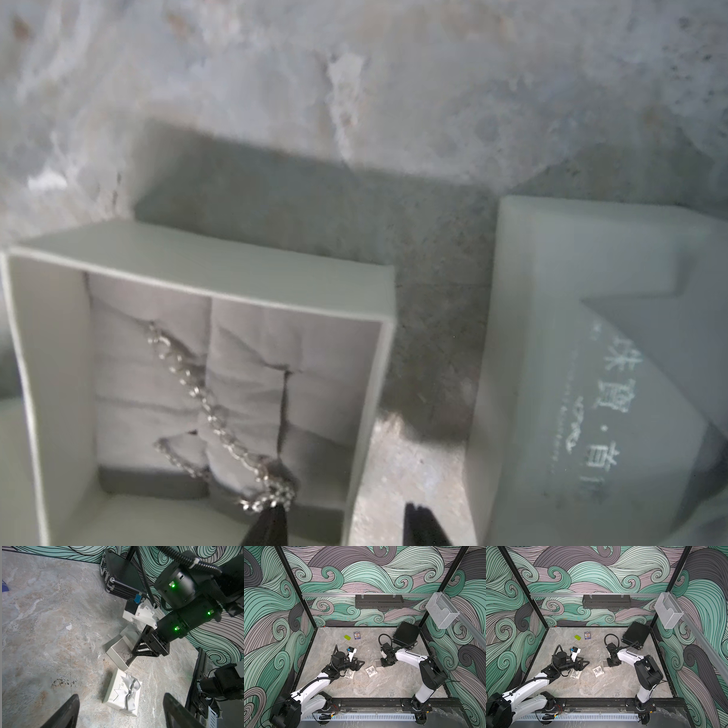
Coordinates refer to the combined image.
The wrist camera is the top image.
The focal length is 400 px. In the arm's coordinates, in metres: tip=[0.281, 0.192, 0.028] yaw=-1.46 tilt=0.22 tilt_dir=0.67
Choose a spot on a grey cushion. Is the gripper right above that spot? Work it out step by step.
Grey cushion: pixel (139, 393)
Spot straight below the gripper: (345, 482)
Offset right in the picture ≈ -0.057 m
Offset up in the picture ≈ 0.022 m
Picture right, in the arm's axes = (cos(yaw), sin(yaw)) = (cos(-1.46), sin(-1.46)) = (0.111, -0.994)
Picture up, in the arm's axes = (-sin(yaw), cos(yaw)) = (0.994, 0.111)
Move = offset right × picture right + offset up × picture up = -0.057 × (0.111, -0.994) + 0.022 × (0.994, 0.111) = (0.016, 0.059) m
Goal = tip + move = (0.281, 0.192) + (0.016, 0.059) = (0.297, 0.251) m
Distance to move = √(0.016² + 0.059²) = 0.061 m
Lined up (within 0.02 m)? 0.061 ≥ 0.02, so no
